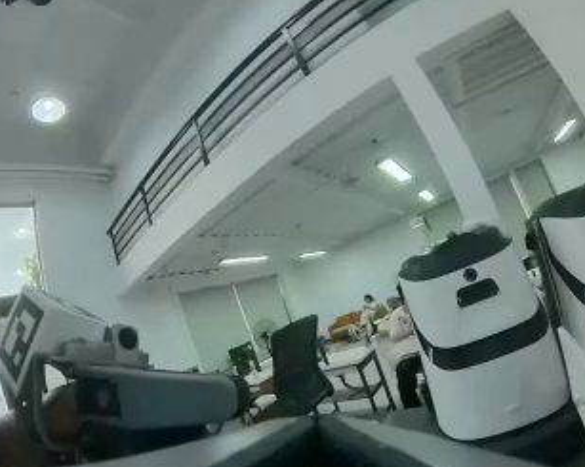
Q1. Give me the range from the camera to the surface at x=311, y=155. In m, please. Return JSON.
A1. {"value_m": 3.295}

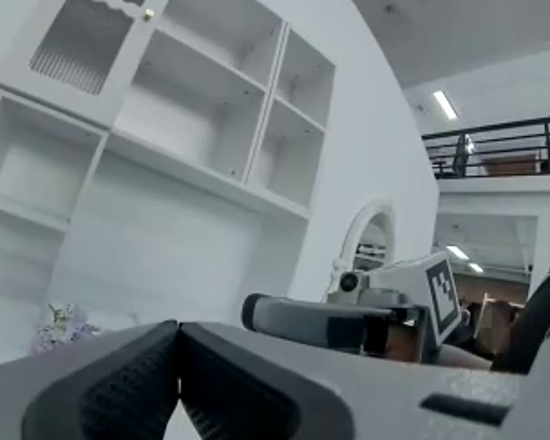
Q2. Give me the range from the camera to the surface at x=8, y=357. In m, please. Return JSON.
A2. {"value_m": 0.306}

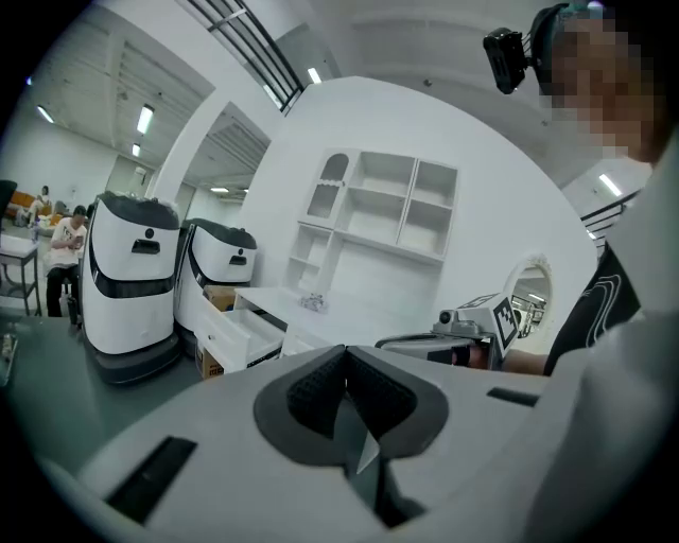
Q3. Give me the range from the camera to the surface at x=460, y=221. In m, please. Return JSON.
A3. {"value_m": 0.984}

